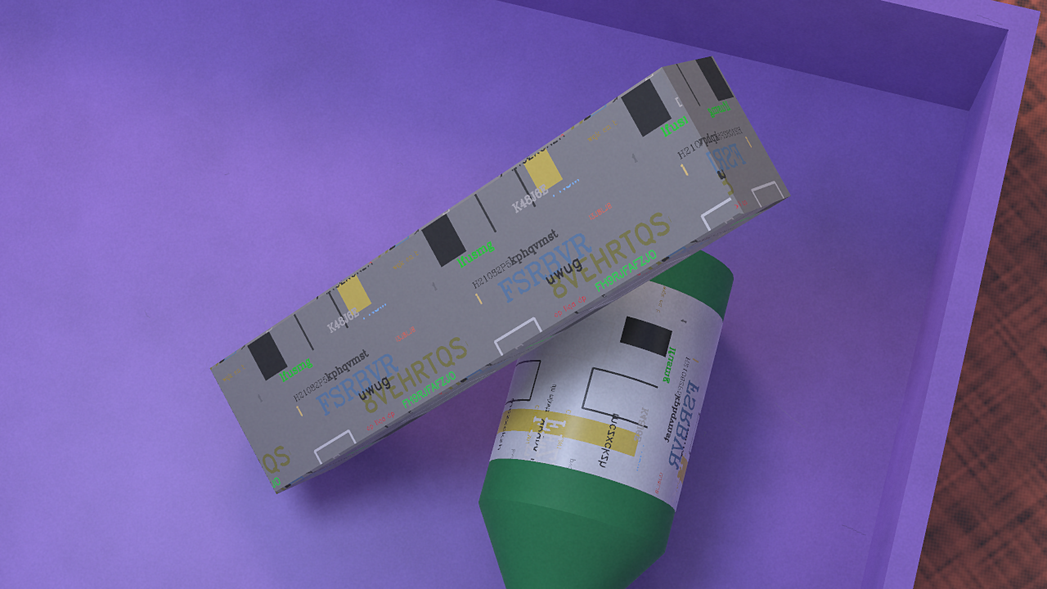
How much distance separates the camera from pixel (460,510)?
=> roughly 67.3 cm
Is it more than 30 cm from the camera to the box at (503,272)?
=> yes
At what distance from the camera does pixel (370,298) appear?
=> roughly 61.8 cm
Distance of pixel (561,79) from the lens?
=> roughly 71.0 cm
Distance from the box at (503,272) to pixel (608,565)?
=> roughly 9.6 cm
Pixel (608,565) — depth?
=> roughly 61.9 cm
